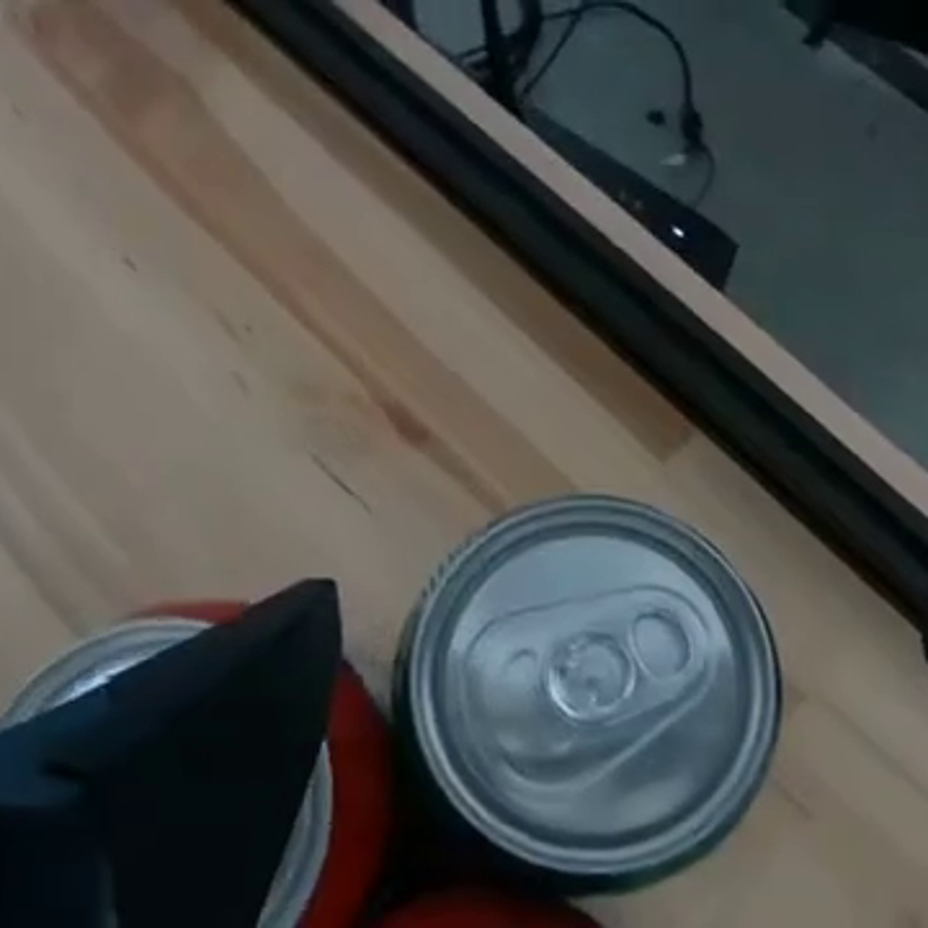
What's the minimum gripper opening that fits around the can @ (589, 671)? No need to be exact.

About 6 cm, judging by the image.

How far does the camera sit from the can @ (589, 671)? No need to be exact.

Looks like 13 cm.

